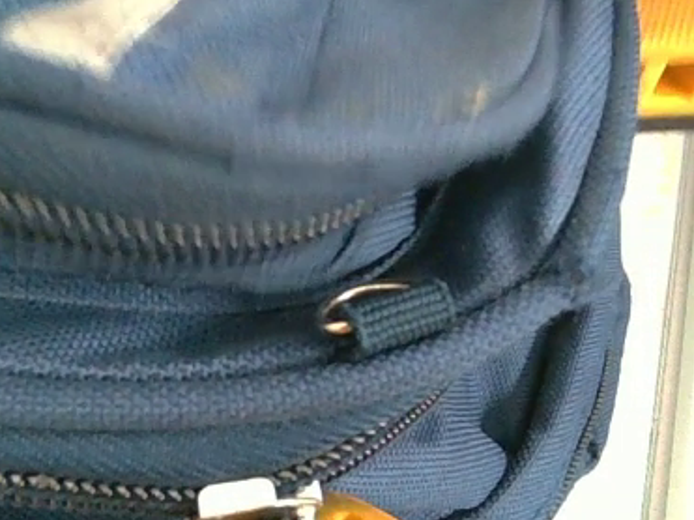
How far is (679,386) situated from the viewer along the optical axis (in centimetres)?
32.7

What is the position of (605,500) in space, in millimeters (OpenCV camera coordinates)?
(94, 88, 274)

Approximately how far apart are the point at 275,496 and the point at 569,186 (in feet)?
0.161

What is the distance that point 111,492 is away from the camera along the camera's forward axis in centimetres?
7.4

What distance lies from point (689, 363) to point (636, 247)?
0.056 metres

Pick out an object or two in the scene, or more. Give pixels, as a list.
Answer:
- metal ring (333, 324)

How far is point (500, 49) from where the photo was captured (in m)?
0.090

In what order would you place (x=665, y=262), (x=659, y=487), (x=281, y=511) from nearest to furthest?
(x=281, y=511) < (x=659, y=487) < (x=665, y=262)

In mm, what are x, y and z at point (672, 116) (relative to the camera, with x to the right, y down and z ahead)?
(56, -25, 131)

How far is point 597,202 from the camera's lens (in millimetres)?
89

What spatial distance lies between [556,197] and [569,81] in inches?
0.60

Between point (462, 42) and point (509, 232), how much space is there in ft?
0.078

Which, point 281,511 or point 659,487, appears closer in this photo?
point 281,511

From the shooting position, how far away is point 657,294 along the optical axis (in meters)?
0.345

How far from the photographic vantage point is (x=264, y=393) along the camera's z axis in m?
0.074

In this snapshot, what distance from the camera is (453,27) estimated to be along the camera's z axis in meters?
0.092

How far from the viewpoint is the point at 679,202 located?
0.390m
